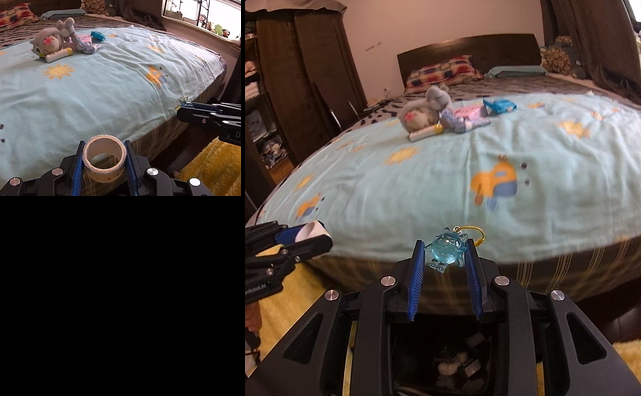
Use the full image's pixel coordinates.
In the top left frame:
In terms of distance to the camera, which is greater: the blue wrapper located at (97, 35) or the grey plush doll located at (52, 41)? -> That would be the blue wrapper.
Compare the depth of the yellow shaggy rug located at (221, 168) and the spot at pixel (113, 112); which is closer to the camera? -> Should be the spot at pixel (113, 112).
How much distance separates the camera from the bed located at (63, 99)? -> 17.6 cm, roughly.
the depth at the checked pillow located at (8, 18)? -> Somewhere near 94.6 cm.
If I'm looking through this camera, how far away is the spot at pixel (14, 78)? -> Around 21.1 cm.
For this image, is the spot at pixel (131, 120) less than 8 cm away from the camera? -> no
